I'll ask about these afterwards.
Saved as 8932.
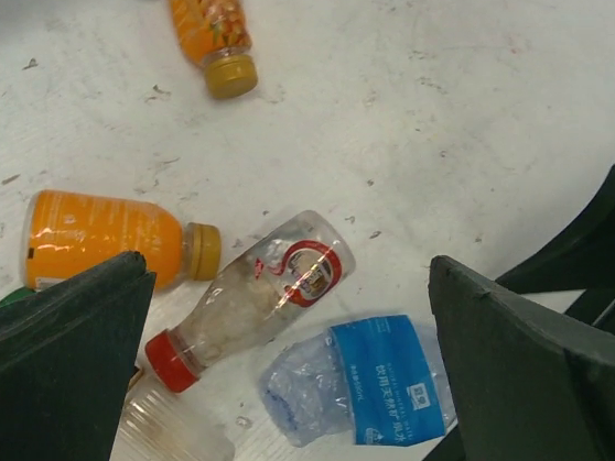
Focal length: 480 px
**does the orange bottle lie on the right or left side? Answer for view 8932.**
left

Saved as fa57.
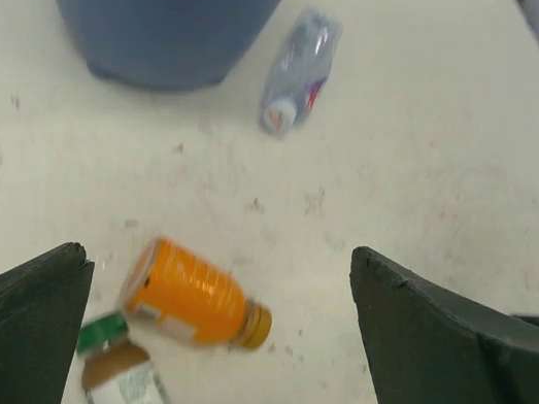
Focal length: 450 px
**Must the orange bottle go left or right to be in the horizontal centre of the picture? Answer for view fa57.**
right

